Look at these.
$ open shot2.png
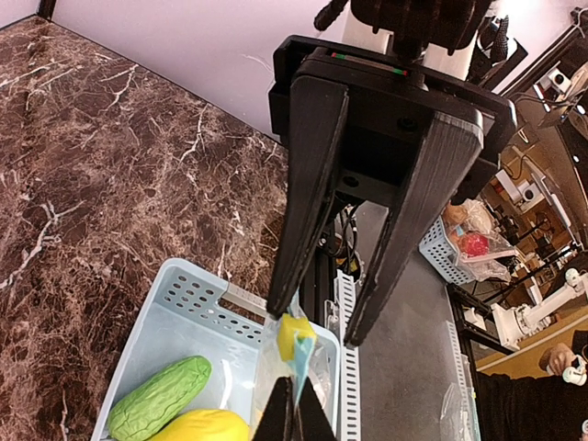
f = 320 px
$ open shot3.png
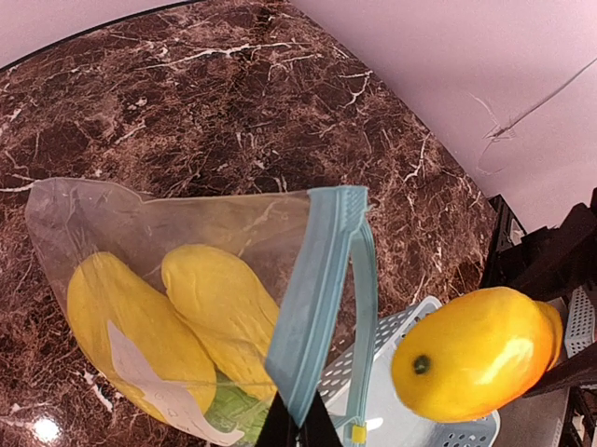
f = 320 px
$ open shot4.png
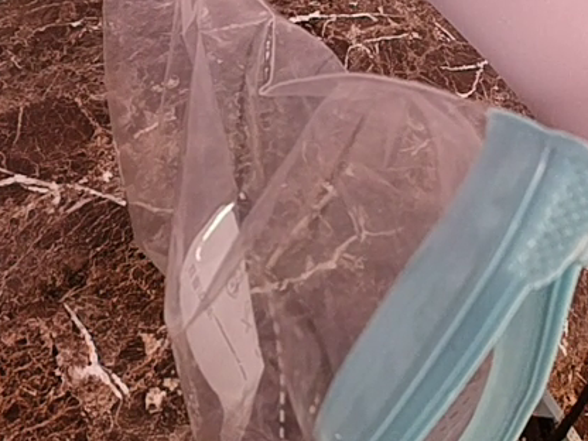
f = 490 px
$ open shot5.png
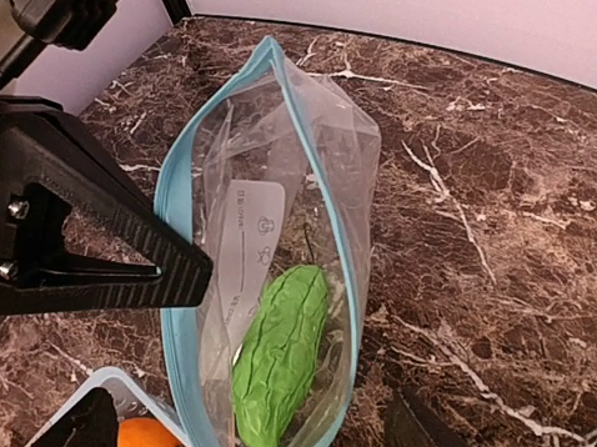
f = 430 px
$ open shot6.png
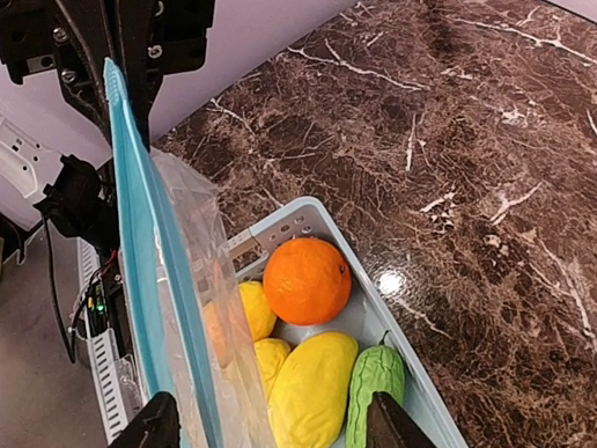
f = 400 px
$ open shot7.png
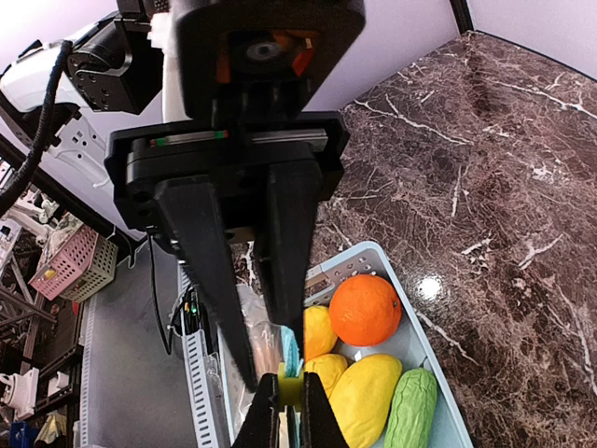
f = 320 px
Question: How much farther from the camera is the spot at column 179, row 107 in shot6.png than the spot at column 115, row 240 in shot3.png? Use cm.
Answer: 41.7 cm

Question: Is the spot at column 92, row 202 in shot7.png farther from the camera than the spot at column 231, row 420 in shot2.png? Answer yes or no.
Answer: Yes

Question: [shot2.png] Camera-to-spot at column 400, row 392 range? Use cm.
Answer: ~45.2 cm

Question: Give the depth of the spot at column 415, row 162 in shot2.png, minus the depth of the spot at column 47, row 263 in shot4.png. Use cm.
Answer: -20.0 cm

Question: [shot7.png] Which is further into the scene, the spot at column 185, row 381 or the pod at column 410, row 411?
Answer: The spot at column 185, row 381

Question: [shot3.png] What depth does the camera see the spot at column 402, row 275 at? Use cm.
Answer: ~40.3 cm

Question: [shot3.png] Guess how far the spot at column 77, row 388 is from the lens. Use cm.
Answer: ~20.1 cm

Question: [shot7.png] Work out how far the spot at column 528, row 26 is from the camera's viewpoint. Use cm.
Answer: ~42.2 cm

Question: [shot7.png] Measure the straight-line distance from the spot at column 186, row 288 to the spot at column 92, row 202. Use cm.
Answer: ~35.3 cm

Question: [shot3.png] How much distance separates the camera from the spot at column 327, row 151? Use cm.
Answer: ~43.2 cm

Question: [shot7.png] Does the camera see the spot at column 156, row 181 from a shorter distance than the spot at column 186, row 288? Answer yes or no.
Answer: Yes

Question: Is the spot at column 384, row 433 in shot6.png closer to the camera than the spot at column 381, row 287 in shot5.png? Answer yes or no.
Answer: Yes

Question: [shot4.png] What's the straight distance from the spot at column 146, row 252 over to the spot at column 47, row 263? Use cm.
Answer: ~6.9 cm

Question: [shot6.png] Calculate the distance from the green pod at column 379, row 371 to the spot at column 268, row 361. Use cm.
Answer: ~9.8 cm

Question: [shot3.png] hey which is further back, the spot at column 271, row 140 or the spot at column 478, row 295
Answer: The spot at column 271, row 140

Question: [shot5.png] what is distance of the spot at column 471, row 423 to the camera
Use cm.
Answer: ~26.6 cm

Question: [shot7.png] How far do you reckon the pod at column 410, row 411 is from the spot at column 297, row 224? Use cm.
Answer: ~23.4 cm

